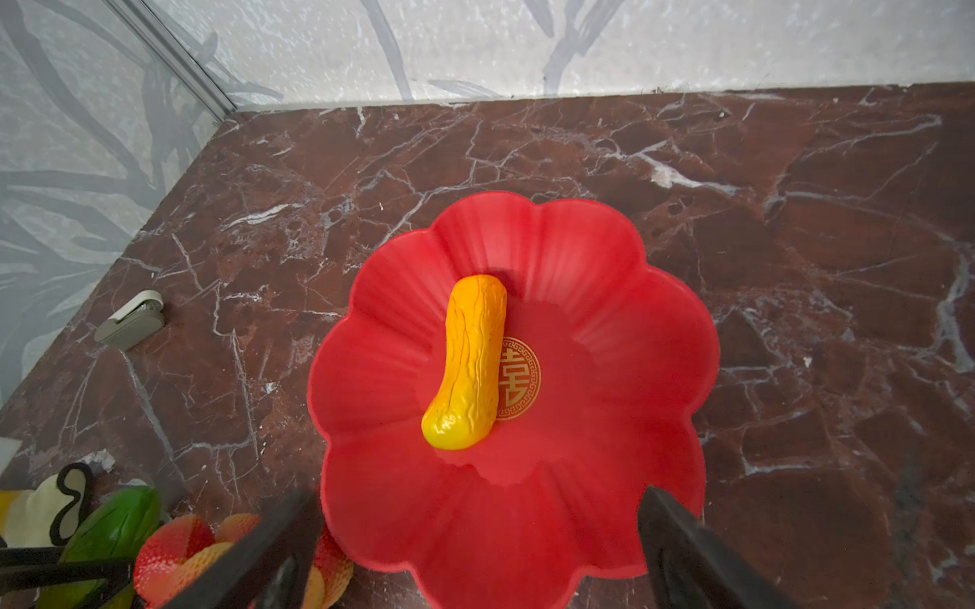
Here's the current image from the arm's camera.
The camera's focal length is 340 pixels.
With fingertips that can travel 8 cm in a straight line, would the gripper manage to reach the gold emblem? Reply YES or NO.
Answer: NO.
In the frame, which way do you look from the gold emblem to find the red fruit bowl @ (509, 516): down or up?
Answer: Down.
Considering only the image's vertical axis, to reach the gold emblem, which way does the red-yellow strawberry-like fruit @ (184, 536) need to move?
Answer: Up.
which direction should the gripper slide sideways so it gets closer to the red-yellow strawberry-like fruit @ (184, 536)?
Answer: Left.
